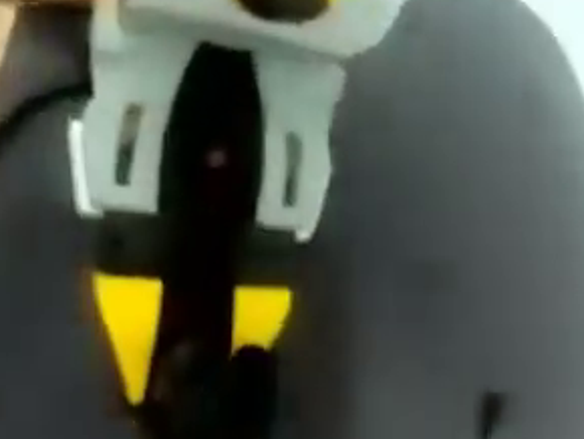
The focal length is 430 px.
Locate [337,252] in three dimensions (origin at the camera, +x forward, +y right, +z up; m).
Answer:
(0.207, 0.022, -0.016)

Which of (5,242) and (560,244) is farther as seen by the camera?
(560,244)

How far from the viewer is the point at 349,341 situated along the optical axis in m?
0.195

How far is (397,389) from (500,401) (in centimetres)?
9.7

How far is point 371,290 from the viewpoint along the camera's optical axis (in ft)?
0.689

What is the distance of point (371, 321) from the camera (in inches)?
8.06

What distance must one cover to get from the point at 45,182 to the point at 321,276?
5.11 inches

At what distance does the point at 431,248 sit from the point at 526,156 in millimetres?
188

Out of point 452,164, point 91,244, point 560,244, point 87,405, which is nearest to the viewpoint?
point 87,405

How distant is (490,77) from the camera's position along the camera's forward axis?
0.363 meters

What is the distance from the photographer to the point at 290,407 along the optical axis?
0.171 metres

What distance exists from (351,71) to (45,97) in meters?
0.179

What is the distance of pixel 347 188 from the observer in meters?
0.224

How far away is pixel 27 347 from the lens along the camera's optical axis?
130mm

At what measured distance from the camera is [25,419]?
120 mm

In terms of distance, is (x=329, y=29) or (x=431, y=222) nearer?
(x=329, y=29)

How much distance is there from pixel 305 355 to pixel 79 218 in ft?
0.371

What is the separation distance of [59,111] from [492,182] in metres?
0.286

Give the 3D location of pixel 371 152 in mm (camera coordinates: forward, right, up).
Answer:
(242, 46, 39)

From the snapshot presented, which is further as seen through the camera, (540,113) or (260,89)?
(540,113)

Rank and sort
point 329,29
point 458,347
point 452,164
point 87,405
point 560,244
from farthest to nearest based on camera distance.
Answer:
point 560,244, point 452,164, point 458,347, point 87,405, point 329,29

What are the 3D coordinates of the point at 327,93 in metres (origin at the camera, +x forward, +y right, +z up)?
(0.148, 0.014, 0.045)

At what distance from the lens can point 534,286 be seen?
29.1cm
